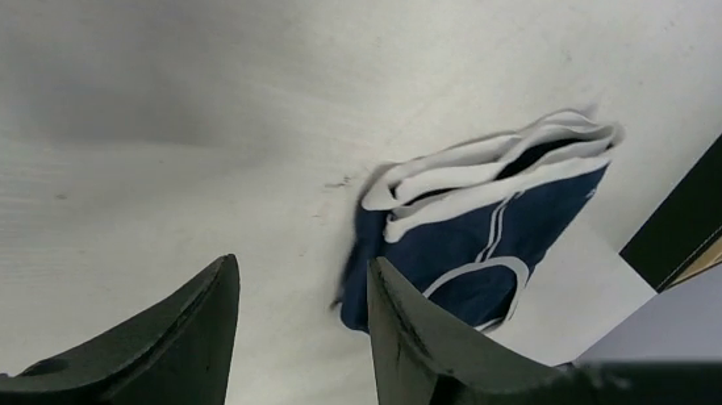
**Identify the direction, left or right, in which the navy fabric seen at 537,213 must move to be horizontally centred in the picture.**
Left.

**If the garment seen at 466,218 marks the destination, how far should the navy fabric seen at 537,213 travel left/right, up/down and forward/back as the camera sees it?**
Left: 4.8 cm, down: 0.2 cm, back: 2.8 cm.

